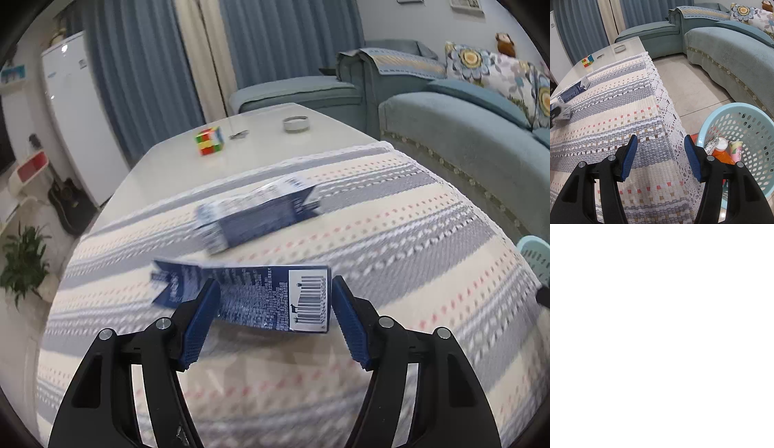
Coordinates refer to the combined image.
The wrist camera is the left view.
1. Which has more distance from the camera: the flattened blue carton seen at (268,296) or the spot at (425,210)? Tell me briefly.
That would be the spot at (425,210).
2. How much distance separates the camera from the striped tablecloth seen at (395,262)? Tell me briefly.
Roughly 169 millimetres.
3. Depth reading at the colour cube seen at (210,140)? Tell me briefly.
The depth is 473 millimetres.
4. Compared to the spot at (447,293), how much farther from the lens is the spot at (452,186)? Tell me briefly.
Around 99 millimetres, I think.
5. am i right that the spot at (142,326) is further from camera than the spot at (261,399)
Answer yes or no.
yes
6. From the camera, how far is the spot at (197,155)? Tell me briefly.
512 millimetres.
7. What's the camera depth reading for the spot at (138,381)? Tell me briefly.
Maybe 121 millimetres.
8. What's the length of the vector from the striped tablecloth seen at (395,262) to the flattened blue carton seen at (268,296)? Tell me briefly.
Just about 125 millimetres.
